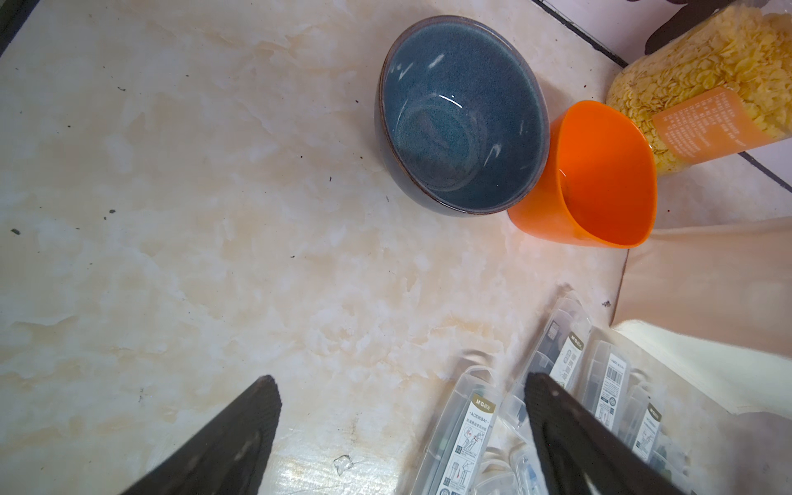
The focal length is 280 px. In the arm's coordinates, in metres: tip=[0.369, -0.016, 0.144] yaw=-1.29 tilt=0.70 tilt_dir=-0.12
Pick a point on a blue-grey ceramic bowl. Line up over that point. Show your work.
Blue-grey ceramic bowl: at (463, 126)
Where the gripper would land: (347, 335)
Error right in the picture ~ 0.099 m
Error up in the picture ~ 0.173 m
Picture right, in the arm's axes = (cos(yaw), sin(yaw)) = (cos(-1.29), sin(-1.29)) = (0.277, -0.961)
Picture up, in the arm's axes = (-sin(yaw), cos(yaw)) = (0.961, 0.277)
Move = error right * picture right + error up * picture up = 0.099 * (0.277, -0.961) + 0.173 * (0.961, 0.277) = (0.194, -0.047) m
Target = tip + move = (0.369, -0.016) + (0.194, -0.047) = (0.563, -0.063) m
Length of the move = sqrt(0.194**2 + (-0.047)**2) = 0.200 m
Lined up to begin with (within 0.02 m)? 0.200 >= 0.02, so no
